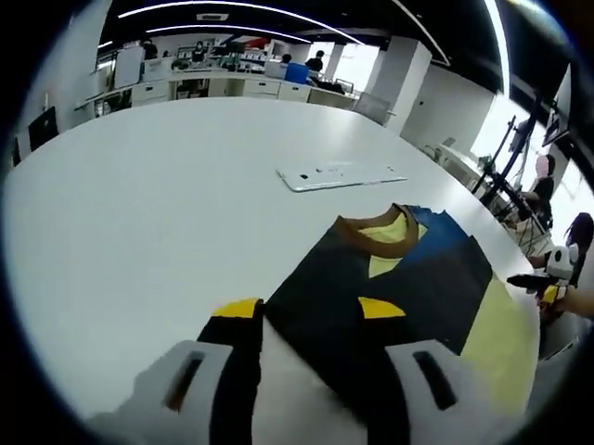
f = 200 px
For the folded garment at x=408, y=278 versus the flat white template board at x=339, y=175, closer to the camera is the folded garment.
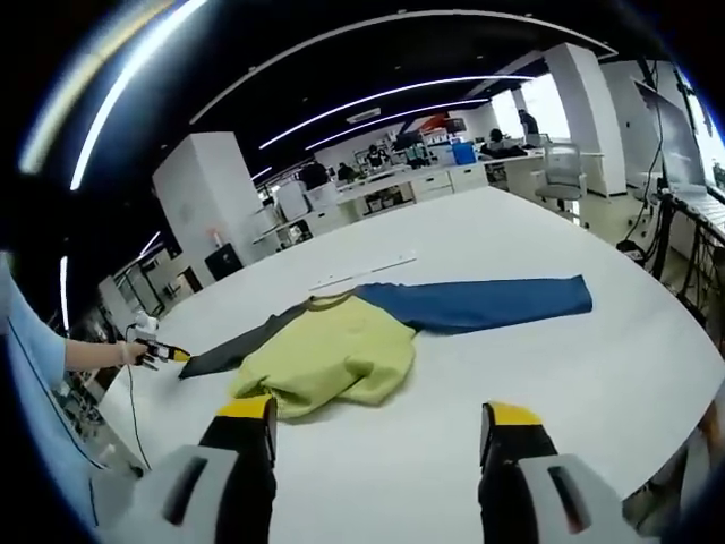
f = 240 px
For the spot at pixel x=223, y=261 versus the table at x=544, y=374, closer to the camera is the table at x=544, y=374.
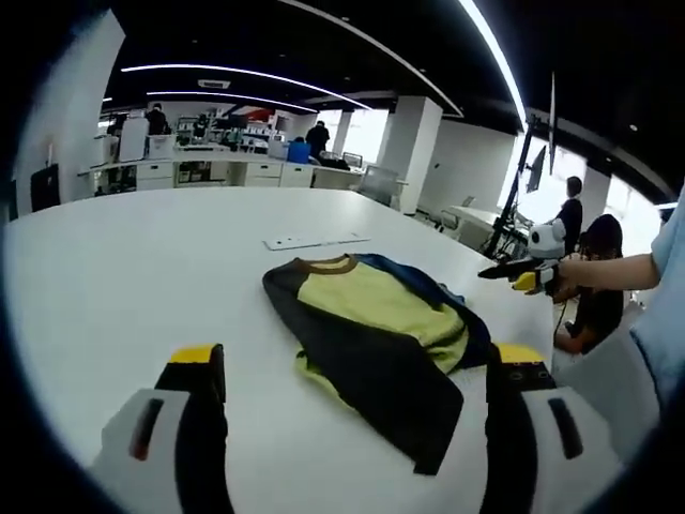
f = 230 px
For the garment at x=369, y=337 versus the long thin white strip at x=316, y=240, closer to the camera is the garment.
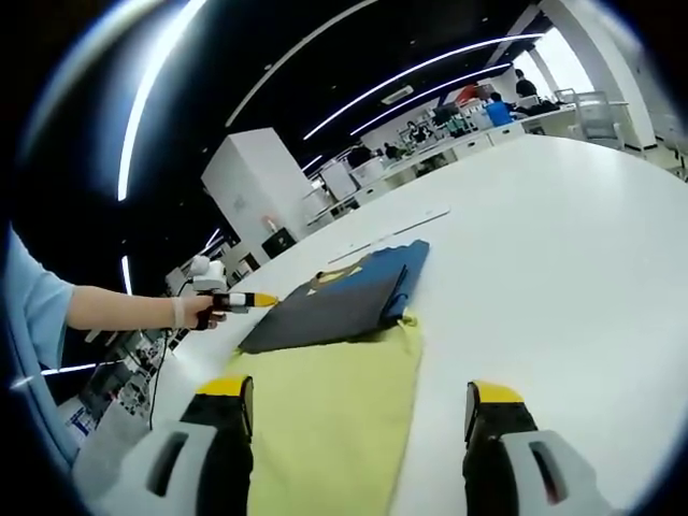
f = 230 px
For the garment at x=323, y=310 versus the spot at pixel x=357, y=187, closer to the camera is the garment at x=323, y=310.
